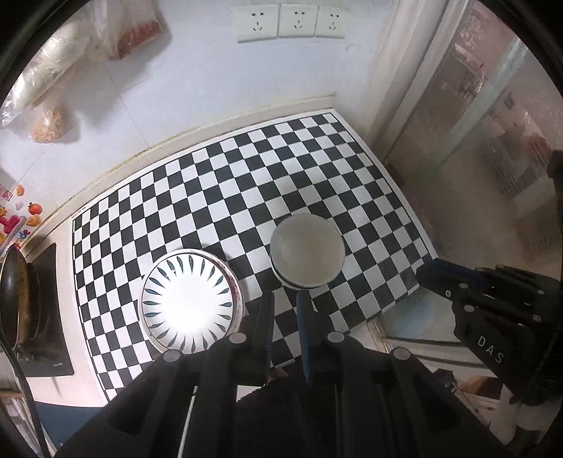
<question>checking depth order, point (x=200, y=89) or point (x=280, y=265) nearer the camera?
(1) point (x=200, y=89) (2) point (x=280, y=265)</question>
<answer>(2) point (x=280, y=265)</answer>
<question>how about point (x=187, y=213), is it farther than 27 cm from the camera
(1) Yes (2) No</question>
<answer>(1) Yes</answer>
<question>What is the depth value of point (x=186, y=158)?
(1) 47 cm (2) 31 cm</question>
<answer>(1) 47 cm</answer>
